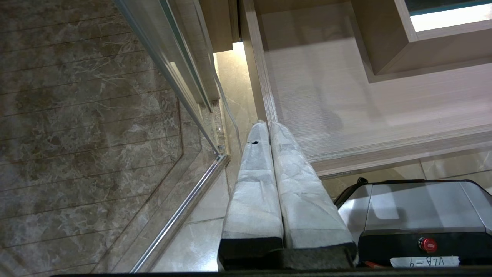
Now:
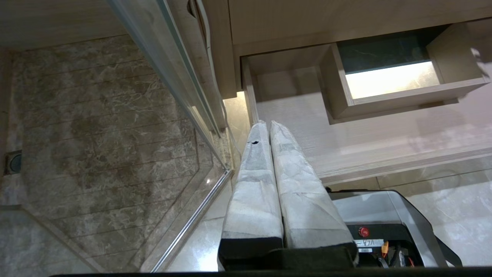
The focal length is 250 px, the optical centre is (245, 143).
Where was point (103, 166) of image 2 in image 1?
[56, 151]
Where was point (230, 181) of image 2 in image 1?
[224, 170]
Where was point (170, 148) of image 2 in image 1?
[145, 127]
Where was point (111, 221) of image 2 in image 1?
[62, 224]
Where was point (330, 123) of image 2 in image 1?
[370, 80]
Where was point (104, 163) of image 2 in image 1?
[57, 146]
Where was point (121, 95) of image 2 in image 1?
[84, 60]
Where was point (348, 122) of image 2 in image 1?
[395, 80]
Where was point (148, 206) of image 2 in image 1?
[113, 204]
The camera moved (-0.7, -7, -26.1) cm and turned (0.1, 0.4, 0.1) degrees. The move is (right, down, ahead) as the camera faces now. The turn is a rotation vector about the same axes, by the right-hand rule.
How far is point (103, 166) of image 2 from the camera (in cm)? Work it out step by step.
Same point in image 1: (56, 151)
Lens distortion: small
Without the rotation = (56, 151) rotated by (-0.1, -0.4, -0.1) degrees = (53, 152)
Disparity in x = 53 - 103 = -50 px
Pixels from centre = 53 - 245 = -192 px
Depth = (focal length * move right - pixels from centre * move ahead) / disparity = (250 * (-0.7) - (-192) * (-26.1)) / (-50) = (-175 - 5011.2) / (-50) = -5186.2 / (-50) = 103.7 cm
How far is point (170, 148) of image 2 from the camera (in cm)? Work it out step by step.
Same point in image 1: (145, 127)
Lens distortion: small
Without the rotation = (145, 127) rotated by (-0.1, -0.4, -0.1) degrees = (143, 128)
Disparity in x = 143 - 170 = -27 px
Pixels from centre = 143 - 245 = -102 px
Depth = (focal length * move right - pixels from centre * move ahead) / disparity = (250 * (-0.7) - (-102) * (-26.1)) / (-27) = (-175 - 2662.2) / (-27) = -2837.2 / (-27) = 105.1 cm
